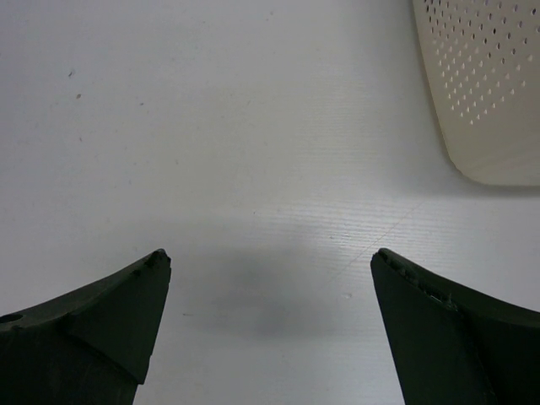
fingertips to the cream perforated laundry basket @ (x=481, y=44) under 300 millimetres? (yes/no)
yes
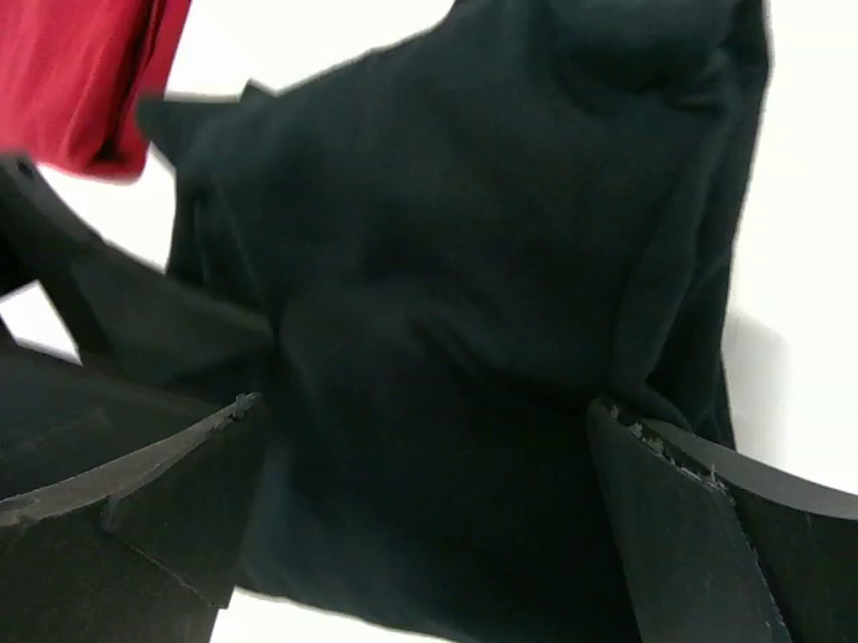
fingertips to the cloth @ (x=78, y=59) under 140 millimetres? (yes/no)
no
